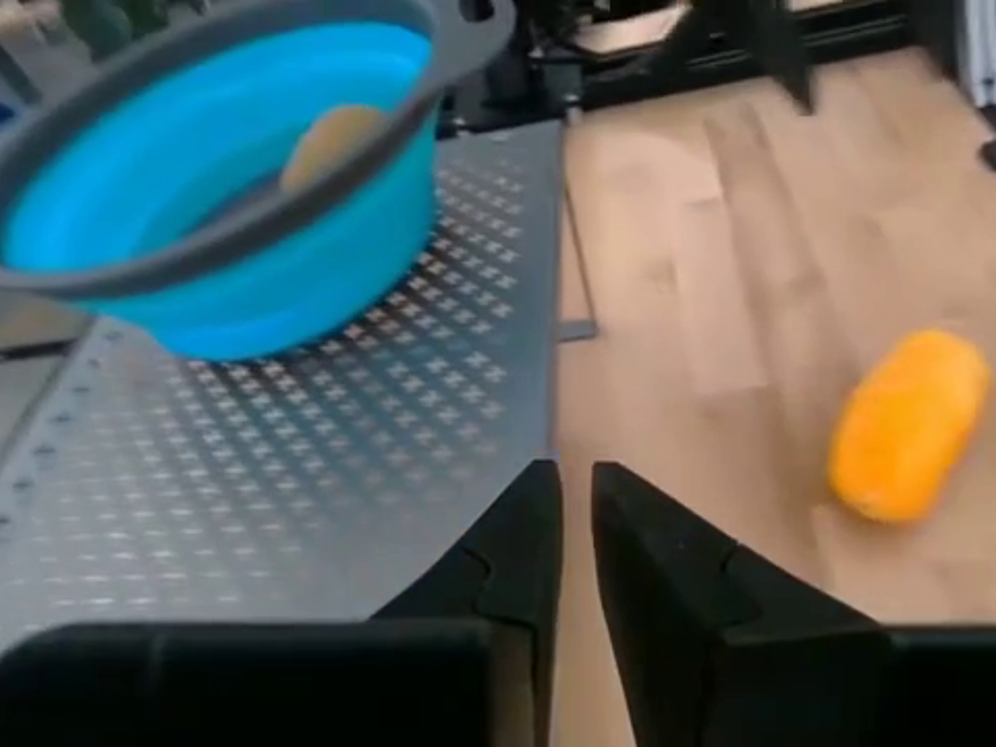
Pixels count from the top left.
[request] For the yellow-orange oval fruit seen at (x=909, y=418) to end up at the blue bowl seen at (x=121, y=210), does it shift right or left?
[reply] left
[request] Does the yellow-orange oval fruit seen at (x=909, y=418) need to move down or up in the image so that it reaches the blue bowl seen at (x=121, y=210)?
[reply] up
